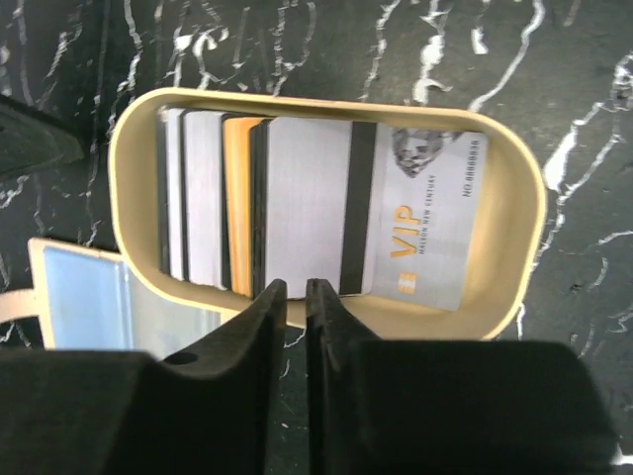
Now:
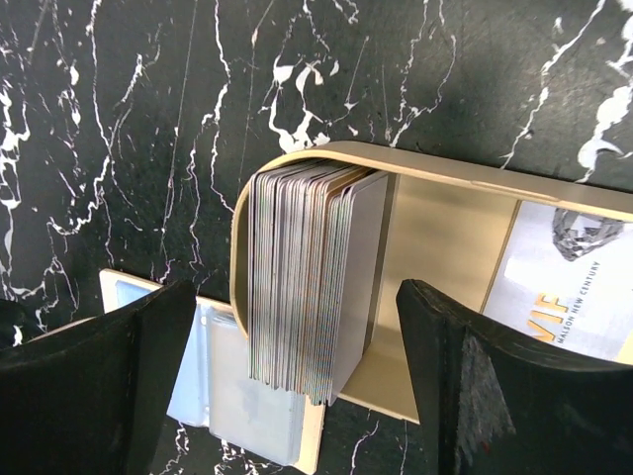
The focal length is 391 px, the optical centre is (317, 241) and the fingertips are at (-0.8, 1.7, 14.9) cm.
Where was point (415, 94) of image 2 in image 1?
[288, 52]
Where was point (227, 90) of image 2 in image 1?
[140, 59]
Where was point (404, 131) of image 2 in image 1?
[282, 83]
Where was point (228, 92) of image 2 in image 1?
[141, 61]
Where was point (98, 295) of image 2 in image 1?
[27, 267]
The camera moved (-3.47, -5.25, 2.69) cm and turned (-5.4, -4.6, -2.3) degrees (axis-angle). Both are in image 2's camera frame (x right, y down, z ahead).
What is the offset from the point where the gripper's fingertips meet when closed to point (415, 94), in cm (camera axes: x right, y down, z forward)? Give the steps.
Match in image 1: (288, 52)
Lens distortion: small
Corrected for the turn = (288, 52) rotated by (5.4, 4.6, 2.3) degrees = (328, 4)
Disparity in y = 4 - 94 = -90 px
Pixels from centre = 4 - 241 = -237 px
Depth = (focal length * move down - pixels from centre * move ahead) / disparity = (391 * (-5.25) - (-237) * 2.69) / (-90) = (-2052.75 - (-637.53)) / (-90) = -1415.22 / (-90) = 15.7 cm
Right of the camera = (x - centre x) * depth / focal length = (415 - 317) * 15.7 / 391 = 3.9 cm
Down from the camera = (y - centre y) * depth / focal length = (94 - 241) * 15.7 / 391 = -5.9 cm
Offset = (right, down, depth) - fingertips = (3.9, -5.9, 15.7) - (-0.8, 1.7, 14.9) = (4.7, -7.6, 0.8) cm
Is that point where the fingertips would close? no
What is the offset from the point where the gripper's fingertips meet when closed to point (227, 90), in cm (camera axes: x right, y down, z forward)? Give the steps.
Match in image 1: (140, 59)
Lens distortion: small
Corrected for the turn = (140, 59) rotated by (5.4, 4.6, 2.3) degrees = (177, 12)
Disparity in y = 12 - 90 = -78 px
Pixels from centre = 12 - 241 = -229 px
Depth = (focal length * move down - pixels from centre * move ahead) / disparity = (391 * (-5.25) - (-229) * 2.69) / (-78) = (-2052.75 - (-616.01)) / (-78) = -1436.74 / (-78) = 18.4 cm
Right of the camera = (x - centre x) * depth / focal length = (227 - 317) * 18.4 / 391 = -4.2 cm
Down from the camera = (y - centre y) * depth / focal length = (90 - 241) * 18.4 / 391 = -7.1 cm
Offset = (right, down, depth) - fingertips = (-4.2, -7.1, 18.4) - (-0.8, 1.7, 14.9) = (-3.4, -8.8, 3.5) cm
Is that point where the fingertips would close? no
